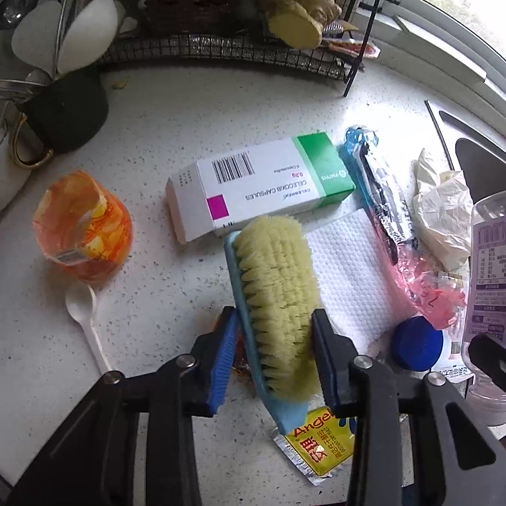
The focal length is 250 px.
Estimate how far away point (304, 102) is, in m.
0.222
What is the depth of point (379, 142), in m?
0.221
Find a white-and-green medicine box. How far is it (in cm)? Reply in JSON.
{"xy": [260, 187], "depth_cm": 15.7}
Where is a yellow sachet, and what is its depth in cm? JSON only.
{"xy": [320, 441], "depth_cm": 13.0}
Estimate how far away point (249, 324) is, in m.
0.109
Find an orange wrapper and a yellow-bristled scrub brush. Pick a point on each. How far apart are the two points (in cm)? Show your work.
Orange wrapper: pixel (82, 236), depth ≈ 10.1 cm
Yellow-bristled scrub brush: pixel (273, 297), depth ≈ 10.4 cm
Difference across the image ≈ 10.1 cm
Depth difference = 10.4 - 10.1 = 0.3 cm
Distance = √(difference across the image² + depth difference²) = √(10.1² + 0.3²) = 10.1 cm
